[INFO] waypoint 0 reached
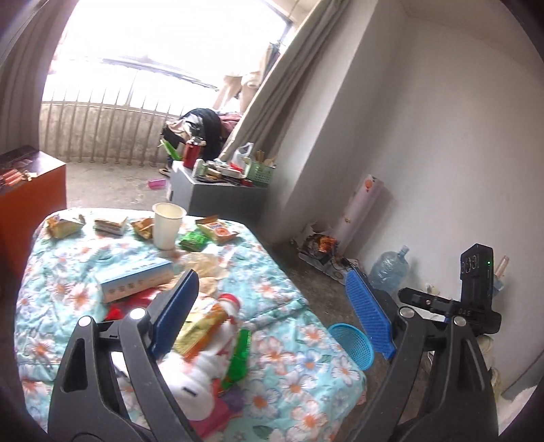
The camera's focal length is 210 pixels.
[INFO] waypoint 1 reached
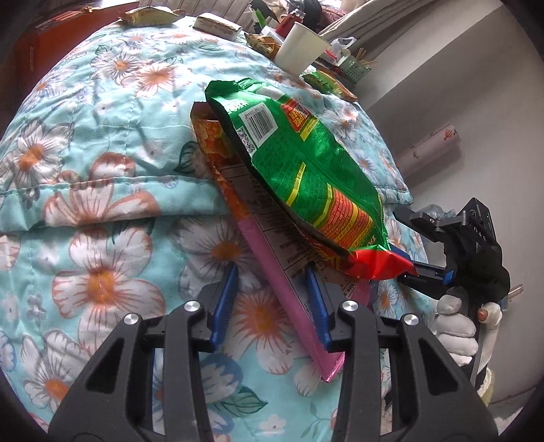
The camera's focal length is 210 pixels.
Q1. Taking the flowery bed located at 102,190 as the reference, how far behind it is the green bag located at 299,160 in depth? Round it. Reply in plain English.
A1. Seen from the camera, the green bag located at 299,160 lies further off than the flowery bed located at 102,190 by about 7 centimetres.

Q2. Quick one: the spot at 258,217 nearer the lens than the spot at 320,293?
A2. No.

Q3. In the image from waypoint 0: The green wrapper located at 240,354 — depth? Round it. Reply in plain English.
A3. The estimated depth of the green wrapper located at 240,354 from the camera is 27 centimetres.

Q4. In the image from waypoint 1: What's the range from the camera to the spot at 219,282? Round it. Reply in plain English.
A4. Judging by eye, the spot at 219,282 is 10 centimetres from the camera.

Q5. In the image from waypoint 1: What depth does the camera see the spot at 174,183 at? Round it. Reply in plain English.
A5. The spot at 174,183 is at a depth of 11 centimetres.

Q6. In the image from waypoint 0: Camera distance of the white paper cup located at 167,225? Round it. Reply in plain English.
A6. The white paper cup located at 167,225 is at a depth of 38 centimetres.

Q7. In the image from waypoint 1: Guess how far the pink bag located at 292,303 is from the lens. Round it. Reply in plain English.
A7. The pink bag located at 292,303 has a depth from the camera of 11 centimetres.

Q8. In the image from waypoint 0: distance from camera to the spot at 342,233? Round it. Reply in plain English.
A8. The distance between the lens and the spot at 342,233 is 159 centimetres.

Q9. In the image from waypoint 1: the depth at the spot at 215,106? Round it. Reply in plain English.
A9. The range from the camera to the spot at 215,106 is 11 centimetres.

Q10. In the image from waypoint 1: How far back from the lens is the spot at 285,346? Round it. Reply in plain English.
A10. The spot at 285,346 lies at roughly 11 centimetres from the camera.

